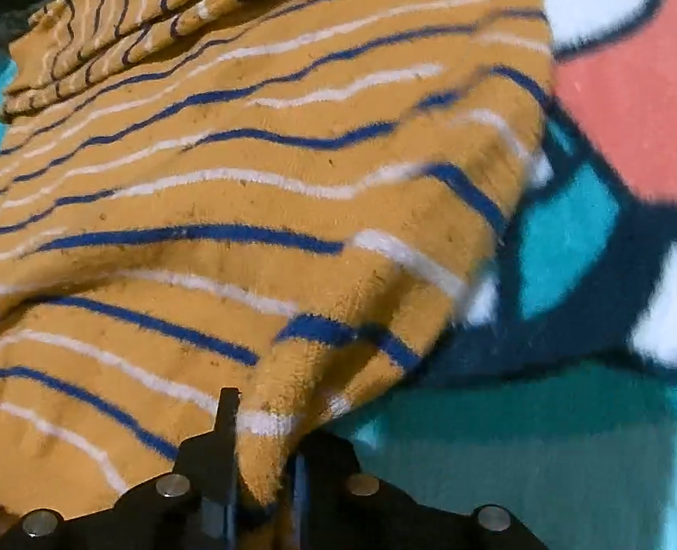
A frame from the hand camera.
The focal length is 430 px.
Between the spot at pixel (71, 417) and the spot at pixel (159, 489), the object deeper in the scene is the spot at pixel (71, 417).
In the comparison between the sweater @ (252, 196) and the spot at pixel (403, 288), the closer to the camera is the spot at pixel (403, 288).
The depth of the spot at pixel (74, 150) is 20.6cm.
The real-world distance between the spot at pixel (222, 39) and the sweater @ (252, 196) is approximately 11.2cm.
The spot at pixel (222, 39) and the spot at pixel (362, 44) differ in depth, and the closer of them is the spot at pixel (362, 44).
